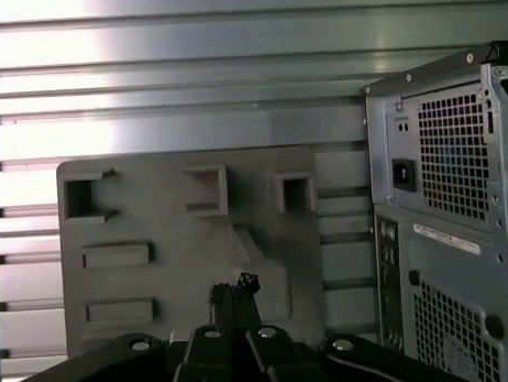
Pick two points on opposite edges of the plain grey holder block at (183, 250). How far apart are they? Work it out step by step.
Physical span ~ 21.6 cm
Endpoints: (62, 257), (319, 244)
Apparent span = sqrt((319 - 62)**2 + (257 - 244)**2) = 257 px
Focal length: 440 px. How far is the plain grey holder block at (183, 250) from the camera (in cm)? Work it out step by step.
Distance = focal length * physical span / apparent span = 440 * 21.6 / 257 = 37.0 cm
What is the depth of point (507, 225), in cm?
20.8
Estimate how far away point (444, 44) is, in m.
0.38
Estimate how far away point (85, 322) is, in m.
0.35
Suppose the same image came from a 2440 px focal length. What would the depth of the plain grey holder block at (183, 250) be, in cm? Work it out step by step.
Distance = focal length * physical span / apparent span = 2440 * 21.6 / 257 = 205.1 cm
